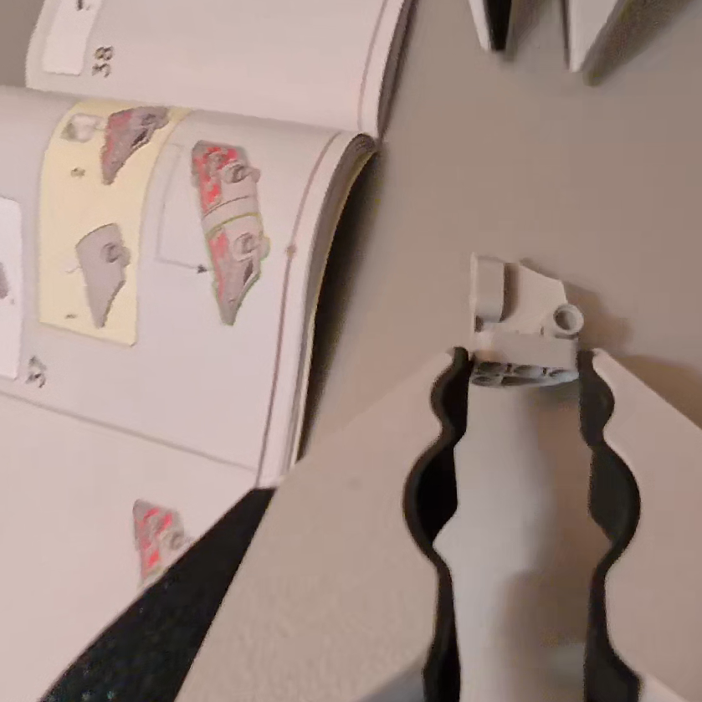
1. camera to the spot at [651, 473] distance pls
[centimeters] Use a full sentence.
The spot at [651, 473] sits 8.9 cm from the camera.
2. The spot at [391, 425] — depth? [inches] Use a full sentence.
The camera sees the spot at [391, 425] at a depth of 4.4 in.
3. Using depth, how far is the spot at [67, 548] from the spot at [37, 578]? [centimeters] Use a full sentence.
The segment joining the spot at [67, 548] and the spot at [37, 578] has a length of 1.3 cm.
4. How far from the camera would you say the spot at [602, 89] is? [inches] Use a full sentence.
The spot at [602, 89] sits 7.2 in from the camera.
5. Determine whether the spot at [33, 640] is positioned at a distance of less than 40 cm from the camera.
Yes.
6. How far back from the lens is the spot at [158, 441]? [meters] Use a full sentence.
From the viewpoint of this photo, the spot at [158, 441] is 0.216 m away.
